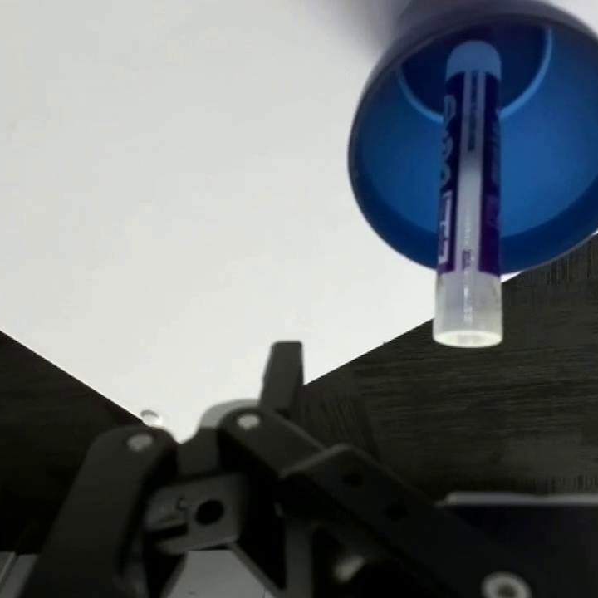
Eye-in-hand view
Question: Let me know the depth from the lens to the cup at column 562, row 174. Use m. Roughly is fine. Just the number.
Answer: 0.19

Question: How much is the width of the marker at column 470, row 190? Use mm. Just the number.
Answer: 17

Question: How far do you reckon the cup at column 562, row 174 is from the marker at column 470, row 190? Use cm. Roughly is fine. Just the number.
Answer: 3

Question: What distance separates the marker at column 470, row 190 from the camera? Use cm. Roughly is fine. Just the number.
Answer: 17

